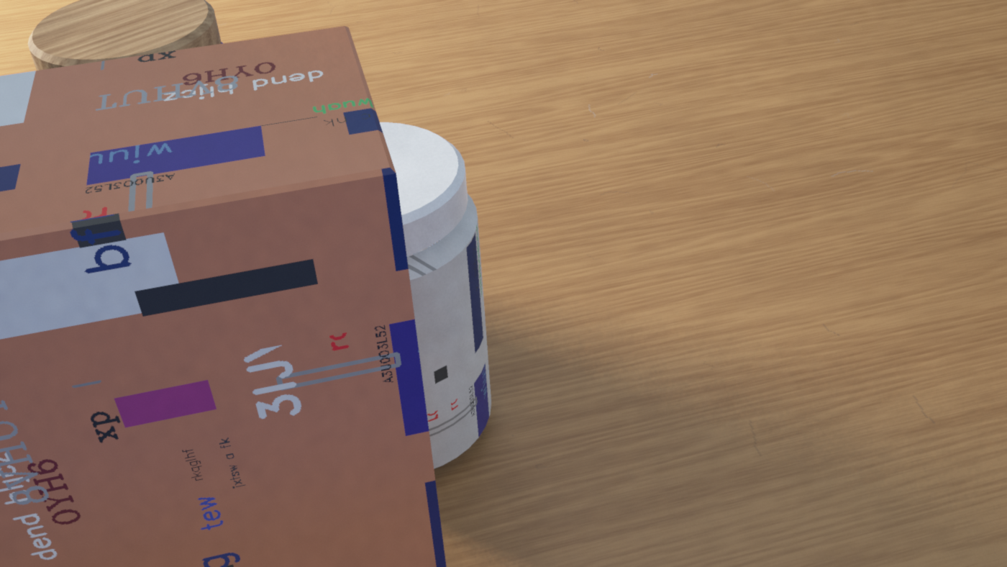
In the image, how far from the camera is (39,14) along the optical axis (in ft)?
2.313

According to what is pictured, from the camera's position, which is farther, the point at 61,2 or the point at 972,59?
the point at 61,2

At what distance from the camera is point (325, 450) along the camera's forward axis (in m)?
0.198

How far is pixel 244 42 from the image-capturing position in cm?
20.6

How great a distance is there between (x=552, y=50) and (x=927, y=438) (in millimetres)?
345

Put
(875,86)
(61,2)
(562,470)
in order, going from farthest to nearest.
1. (61,2)
2. (875,86)
3. (562,470)

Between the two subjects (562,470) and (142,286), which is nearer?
(142,286)

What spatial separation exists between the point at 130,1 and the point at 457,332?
0.604 feet

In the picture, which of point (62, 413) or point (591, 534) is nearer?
point (62, 413)

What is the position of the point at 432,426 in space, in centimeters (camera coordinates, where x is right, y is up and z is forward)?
(-2.4, -4.7, 34.7)

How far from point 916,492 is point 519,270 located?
0.185 m

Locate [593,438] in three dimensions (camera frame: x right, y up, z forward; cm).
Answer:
(3.2, -5.6, 37.5)

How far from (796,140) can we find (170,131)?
1.347 ft

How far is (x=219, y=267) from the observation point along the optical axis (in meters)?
0.168

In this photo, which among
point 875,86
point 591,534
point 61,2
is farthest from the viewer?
point 61,2

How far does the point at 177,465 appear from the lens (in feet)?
0.627

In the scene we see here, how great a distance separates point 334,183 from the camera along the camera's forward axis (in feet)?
0.539

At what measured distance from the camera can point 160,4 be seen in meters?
0.389

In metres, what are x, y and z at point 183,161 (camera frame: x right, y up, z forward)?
(-0.052, 0.020, 0.170)

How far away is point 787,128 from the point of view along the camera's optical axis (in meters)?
0.541

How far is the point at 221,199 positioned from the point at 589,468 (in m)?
0.229

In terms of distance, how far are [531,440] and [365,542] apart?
0.537 ft

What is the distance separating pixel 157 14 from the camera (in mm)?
382
